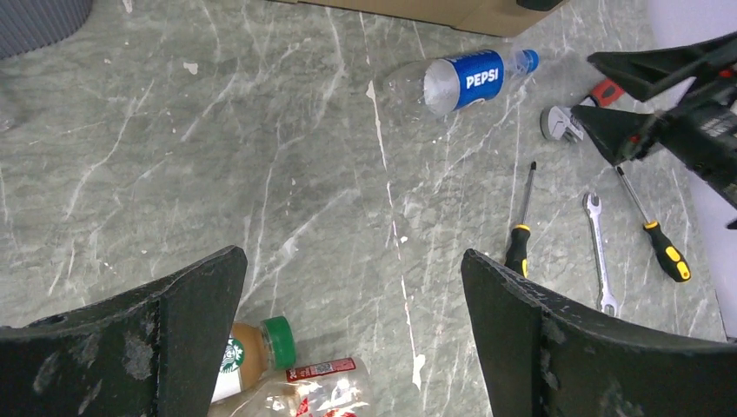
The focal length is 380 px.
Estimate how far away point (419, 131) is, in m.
0.426
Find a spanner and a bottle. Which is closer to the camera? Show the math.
Spanner: at (592, 201), depth ≈ 52.9 cm
Bottle: at (434, 86), depth ≈ 41.0 cm
Comparison: 41.0 < 52.9
Answer: bottle
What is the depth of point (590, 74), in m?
0.581
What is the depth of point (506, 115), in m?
0.489
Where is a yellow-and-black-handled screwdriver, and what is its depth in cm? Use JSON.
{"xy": [671, 260], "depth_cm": 55.5}
